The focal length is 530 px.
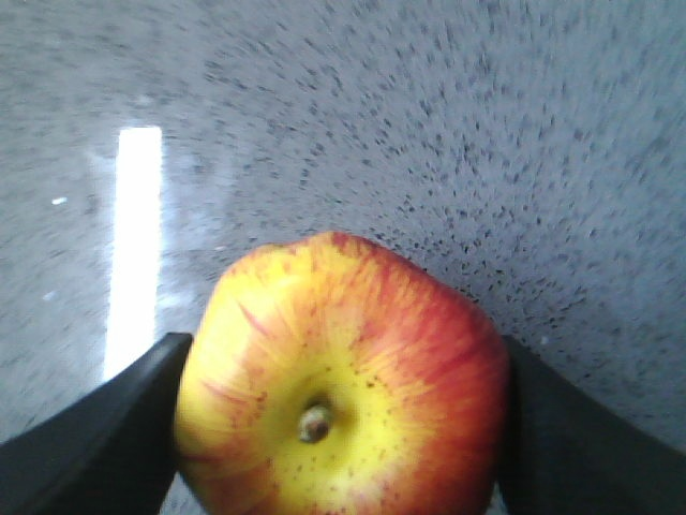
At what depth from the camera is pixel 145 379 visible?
91mm

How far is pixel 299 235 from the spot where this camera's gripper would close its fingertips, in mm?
87

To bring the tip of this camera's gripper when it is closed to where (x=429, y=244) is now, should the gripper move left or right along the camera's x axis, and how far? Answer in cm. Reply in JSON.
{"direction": "right", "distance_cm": 3.2}

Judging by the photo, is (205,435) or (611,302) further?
(611,302)

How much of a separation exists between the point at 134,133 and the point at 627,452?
197mm

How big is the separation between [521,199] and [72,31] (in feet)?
0.622

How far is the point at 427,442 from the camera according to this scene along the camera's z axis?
8.9 centimetres

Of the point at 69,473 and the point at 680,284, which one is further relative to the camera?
the point at 680,284

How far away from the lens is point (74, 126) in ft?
0.700

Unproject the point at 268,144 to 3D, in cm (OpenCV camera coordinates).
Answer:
(-2.9, -3.5, 20.4)

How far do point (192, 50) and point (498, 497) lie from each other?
0.201 m

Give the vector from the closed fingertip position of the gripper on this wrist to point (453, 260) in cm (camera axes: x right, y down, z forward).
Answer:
(4.0, -2.1, 7.4)

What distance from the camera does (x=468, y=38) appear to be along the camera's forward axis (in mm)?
198

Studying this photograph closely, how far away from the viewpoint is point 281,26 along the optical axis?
0.677ft

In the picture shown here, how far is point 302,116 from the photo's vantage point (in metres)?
0.203

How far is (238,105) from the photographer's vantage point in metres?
0.206

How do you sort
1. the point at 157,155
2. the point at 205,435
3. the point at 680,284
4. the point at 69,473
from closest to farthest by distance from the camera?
the point at 69,473, the point at 205,435, the point at 680,284, the point at 157,155

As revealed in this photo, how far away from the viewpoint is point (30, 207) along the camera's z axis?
0.699 feet

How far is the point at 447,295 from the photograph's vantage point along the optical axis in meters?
0.098

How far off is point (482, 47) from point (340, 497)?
16.5 cm

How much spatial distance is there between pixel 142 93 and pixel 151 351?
141 millimetres

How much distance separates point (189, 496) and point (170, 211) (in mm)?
109

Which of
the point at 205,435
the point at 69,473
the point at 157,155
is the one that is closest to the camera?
the point at 69,473

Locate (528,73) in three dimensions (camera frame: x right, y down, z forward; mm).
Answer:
(68, -59, 194)

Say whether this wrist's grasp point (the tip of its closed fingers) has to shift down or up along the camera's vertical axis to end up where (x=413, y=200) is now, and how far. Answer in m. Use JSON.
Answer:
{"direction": "up", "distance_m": 0.043}

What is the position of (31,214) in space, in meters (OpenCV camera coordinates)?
(-0.125, -0.008, 0.213)
